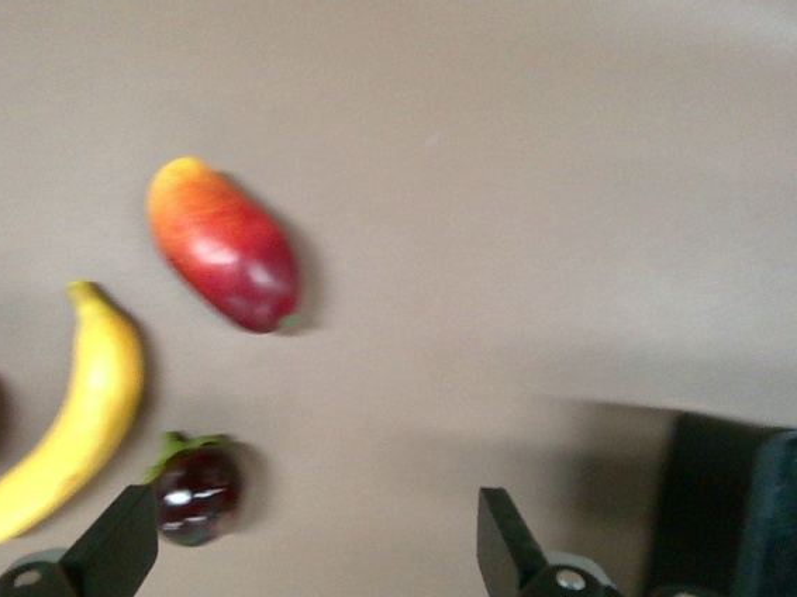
Q: In the approach direction, what's the distance between the fingertips and the curved yellow banana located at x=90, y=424?
A: 172 mm
Q: Looking at the image, how far left or right of the fingertips is the curved yellow banana?
A: Left 152 mm
